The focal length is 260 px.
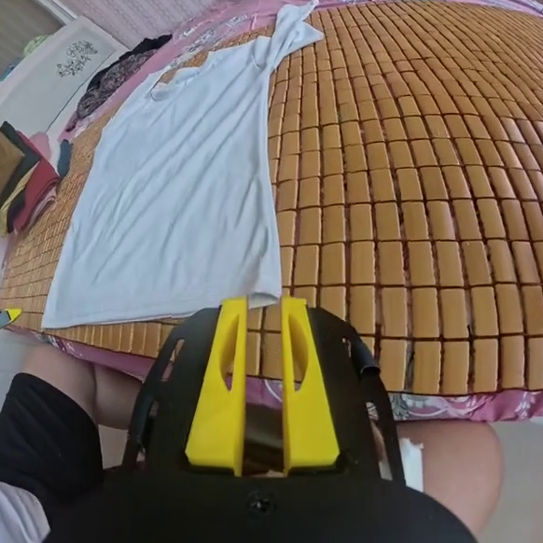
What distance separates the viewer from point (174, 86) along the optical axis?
0.685m

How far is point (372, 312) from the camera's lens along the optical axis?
260 mm

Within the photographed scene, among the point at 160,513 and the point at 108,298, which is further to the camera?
the point at 108,298

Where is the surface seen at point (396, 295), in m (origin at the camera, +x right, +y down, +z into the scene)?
(0.132, 0.023, 0.256)

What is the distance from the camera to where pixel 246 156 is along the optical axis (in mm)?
412

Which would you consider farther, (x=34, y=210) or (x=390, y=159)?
(x=34, y=210)

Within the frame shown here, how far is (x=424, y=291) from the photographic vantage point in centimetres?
24.6

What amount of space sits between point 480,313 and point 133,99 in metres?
1.239

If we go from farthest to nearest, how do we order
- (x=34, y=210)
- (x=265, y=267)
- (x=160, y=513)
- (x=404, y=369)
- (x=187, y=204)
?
(x=34, y=210) → (x=187, y=204) → (x=265, y=267) → (x=404, y=369) → (x=160, y=513)

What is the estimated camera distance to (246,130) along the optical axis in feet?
1.447

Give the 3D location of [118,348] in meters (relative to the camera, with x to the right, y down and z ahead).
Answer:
(-0.256, 0.124, 0.376)

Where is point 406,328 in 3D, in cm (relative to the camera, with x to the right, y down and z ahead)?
(13.7, 5.6, 24.1)

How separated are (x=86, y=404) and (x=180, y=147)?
2.112 feet

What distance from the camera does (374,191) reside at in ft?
1.003

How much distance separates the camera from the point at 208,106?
53.6 centimetres

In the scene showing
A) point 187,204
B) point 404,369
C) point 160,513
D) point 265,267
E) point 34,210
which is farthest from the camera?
point 34,210

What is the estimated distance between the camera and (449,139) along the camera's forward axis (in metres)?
0.287

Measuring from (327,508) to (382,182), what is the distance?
0.337 meters

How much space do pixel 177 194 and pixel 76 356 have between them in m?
0.460

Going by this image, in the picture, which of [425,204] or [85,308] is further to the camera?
[85,308]

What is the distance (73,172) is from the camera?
33.00 inches

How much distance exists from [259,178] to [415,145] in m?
0.227

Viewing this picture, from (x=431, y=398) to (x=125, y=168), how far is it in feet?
2.524
